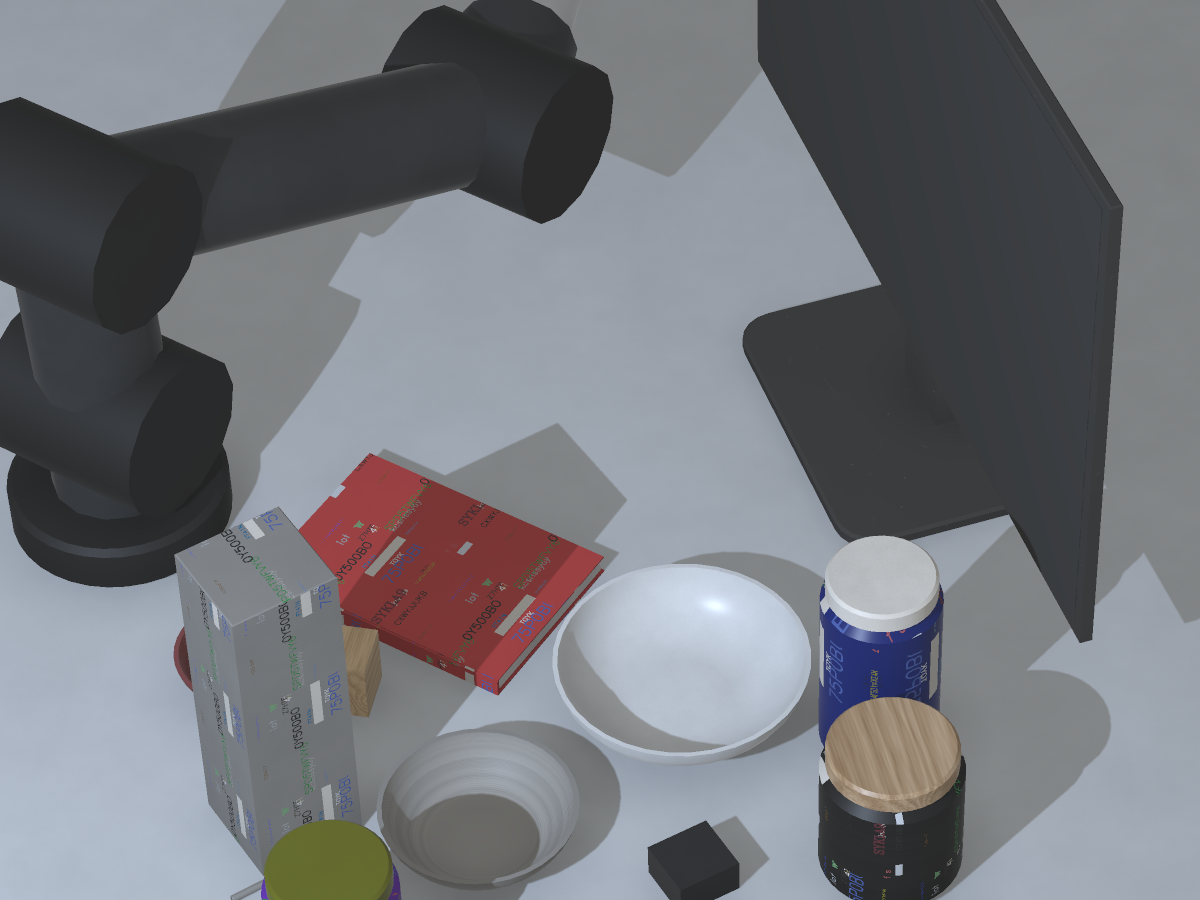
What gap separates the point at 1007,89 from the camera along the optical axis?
8.549 feet

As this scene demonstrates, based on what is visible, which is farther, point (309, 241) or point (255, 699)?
point (309, 241)

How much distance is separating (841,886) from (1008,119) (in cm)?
45.9

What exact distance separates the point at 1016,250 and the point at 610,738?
379 millimetres

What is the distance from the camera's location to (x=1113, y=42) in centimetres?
323.0

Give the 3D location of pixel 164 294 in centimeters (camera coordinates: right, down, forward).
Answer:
(-26.2, -9.3, 275.7)

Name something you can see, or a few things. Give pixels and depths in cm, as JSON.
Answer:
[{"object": "monitor", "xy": [962, 291], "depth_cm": 278.8}, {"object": "block", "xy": [694, 865], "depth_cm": 268.7}]

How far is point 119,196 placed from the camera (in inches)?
105.41

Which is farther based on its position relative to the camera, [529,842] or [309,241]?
[309,241]

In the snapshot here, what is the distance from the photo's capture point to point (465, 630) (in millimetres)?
2836

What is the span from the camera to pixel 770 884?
2705mm

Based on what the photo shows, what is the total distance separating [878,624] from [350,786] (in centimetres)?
32.8

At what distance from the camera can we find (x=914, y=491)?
2.913 metres

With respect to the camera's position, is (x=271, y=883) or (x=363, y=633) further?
(x=363, y=633)

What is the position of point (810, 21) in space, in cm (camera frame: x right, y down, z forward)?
(13.6, -27.7, 296.6)

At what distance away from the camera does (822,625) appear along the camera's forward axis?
8.855 ft

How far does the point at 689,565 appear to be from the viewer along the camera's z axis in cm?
283.3

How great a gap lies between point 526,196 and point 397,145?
104mm
